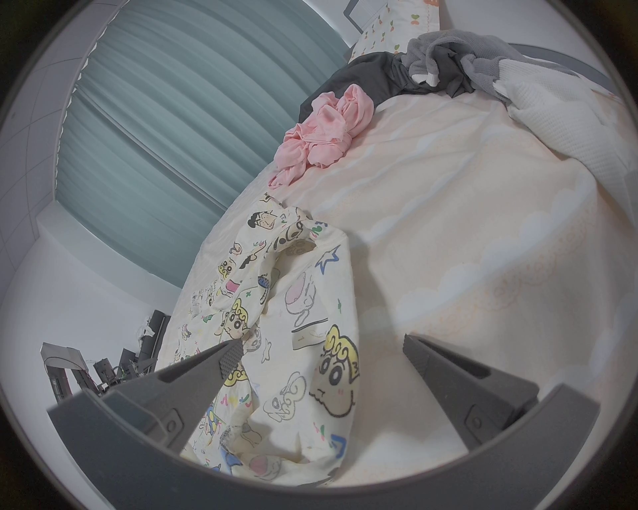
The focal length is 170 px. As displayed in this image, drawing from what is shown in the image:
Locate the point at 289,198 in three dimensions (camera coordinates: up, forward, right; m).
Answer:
(0.111, 0.327, -0.057)

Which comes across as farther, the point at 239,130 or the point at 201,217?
the point at 201,217

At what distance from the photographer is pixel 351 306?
0.314 feet

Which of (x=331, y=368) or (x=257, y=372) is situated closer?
(x=331, y=368)

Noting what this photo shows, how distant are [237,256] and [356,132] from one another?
0.317 m

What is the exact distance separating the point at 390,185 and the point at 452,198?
0.070 metres

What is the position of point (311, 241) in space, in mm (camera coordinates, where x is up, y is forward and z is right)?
(13, 175, -8)

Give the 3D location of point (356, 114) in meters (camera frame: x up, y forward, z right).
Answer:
(0.245, 0.244, 0.065)

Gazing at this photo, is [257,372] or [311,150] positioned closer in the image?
[257,372]

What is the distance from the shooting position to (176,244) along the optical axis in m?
1.593

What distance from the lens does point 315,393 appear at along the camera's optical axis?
7.6cm

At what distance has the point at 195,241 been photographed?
162.1 centimetres

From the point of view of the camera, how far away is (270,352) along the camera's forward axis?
0.139m

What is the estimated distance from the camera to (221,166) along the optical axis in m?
1.233

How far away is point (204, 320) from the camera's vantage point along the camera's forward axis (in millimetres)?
288

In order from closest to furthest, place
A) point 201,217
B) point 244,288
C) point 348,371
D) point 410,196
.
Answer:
1. point 348,371
2. point 410,196
3. point 244,288
4. point 201,217

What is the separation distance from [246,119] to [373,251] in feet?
4.895

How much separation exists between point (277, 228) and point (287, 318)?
152 mm

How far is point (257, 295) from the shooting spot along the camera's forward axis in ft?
0.633

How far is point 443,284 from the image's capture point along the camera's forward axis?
0.271 feet

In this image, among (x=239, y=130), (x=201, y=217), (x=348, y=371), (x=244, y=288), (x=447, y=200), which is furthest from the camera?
(x=201, y=217)

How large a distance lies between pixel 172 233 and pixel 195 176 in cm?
73.1

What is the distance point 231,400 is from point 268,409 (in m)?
0.067
